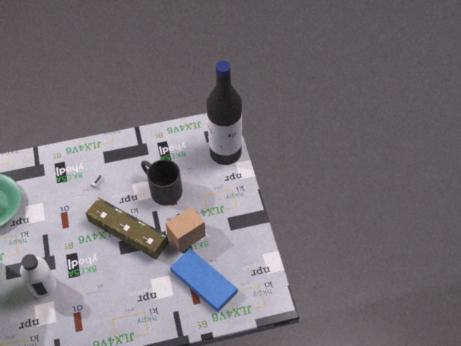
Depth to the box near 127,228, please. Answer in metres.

About 1.52 metres from the camera.

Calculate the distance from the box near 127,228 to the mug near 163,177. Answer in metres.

They're about 0.16 metres apart.

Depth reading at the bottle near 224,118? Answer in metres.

Its depth is about 1.50 metres.

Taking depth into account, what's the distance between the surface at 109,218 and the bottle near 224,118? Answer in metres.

Close to 0.33 metres.

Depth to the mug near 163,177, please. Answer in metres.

Maybe 1.62 metres.

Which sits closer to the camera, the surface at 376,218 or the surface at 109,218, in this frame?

That would be the surface at 109,218.

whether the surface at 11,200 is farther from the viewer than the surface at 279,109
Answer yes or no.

no

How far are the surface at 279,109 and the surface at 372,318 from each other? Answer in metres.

Approximately 0.92 metres.

